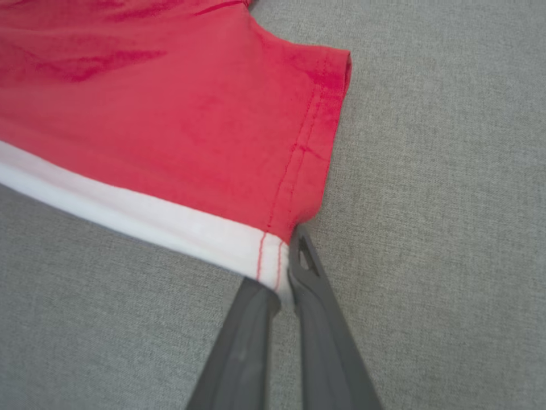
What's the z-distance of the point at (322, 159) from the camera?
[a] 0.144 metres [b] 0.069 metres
[a] 0.144 metres
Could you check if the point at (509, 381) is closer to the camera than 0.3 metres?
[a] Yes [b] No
[a] Yes
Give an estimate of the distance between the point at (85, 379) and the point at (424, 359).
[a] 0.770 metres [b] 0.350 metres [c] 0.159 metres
[c] 0.159 metres
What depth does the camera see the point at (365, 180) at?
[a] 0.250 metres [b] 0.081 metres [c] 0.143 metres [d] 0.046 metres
[c] 0.143 metres
